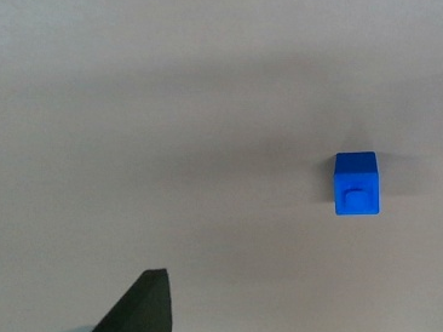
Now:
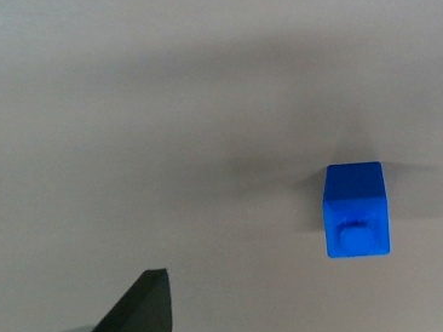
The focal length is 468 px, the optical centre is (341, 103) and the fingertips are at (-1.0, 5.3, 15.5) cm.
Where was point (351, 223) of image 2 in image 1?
[353, 189]
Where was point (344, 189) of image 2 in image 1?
[349, 165]
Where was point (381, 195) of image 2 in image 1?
[375, 171]
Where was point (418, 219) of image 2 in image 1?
[401, 196]
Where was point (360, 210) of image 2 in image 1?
[360, 180]
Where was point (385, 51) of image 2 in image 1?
[380, 72]
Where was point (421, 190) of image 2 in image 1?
[404, 174]
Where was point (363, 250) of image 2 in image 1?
[361, 209]
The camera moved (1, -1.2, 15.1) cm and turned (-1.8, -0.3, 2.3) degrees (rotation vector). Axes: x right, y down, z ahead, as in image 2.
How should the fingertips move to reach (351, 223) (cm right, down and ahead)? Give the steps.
Same point in image 1: (353, 189)
Lens distortion: small
Without the rotation = (353, 189) rotated by (1.8, 0.3, -2.3) degrees = (359, 173)
Disparity in y = 173 - 223 = -50 px
Pixels from centre = 173 - 103 = 70 px
Depth = (focal length * move down - pixels from centre * move ahead) / disparity = (468 * (-1.2) - 70 * 15.1) / (-50) = (-561.6 - 1057) / (-50) = -1618.6 / (-50) = 32.4 cm
Right of the camera = (x - centre x) * depth / focal length = (351 - 341) * 32.4 / 468 = 0.7 cm
Down from the camera = (y - centre y) * depth / focal length = (223 - 103) * 32.4 / 468 = 8.3 cm
Offset = (right, down, depth) - fingertips = (0.7, 8.3, 32.4) - (-1.0, 5.3, 15.5) = (1.7, 3.0, 16.9) cm
If I closed now, would that point be between the fingertips? no
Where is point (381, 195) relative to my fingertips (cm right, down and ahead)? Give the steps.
Same point in image 1: (375, 171)
Lens distortion: small
Without the rotation = (375, 171) rotated by (1.8, 0.3, -2.3) degrees = (380, 155)
Disparity in y = 155 - 195 = -40 px
Pixels from centre = 155 - 103 = 52 px
Depth = (focal length * move down - pixels from centre * move ahead) / disparity = (468 * (-1.2) - 52 * 15.1) / (-40) = (-561.6 - 785.2) / (-40) = -1346.8 / (-40) = 33.7 cm
Right of the camera = (x - centre x) * depth / focal length = (381 - 341) * 33.7 / 468 = 2.9 cm
Down from the camera = (y - centre y) * depth / focal length = (195 - 103) * 33.7 / 468 = 6.6 cm
Offset = (right, down, depth) - fingertips = (2.9, 6.6, 33.7) - (-1.0, 5.3, 15.5) = (3.9, 1.3, 18.2) cm
If I closed now, would that point be between the fingertips? no
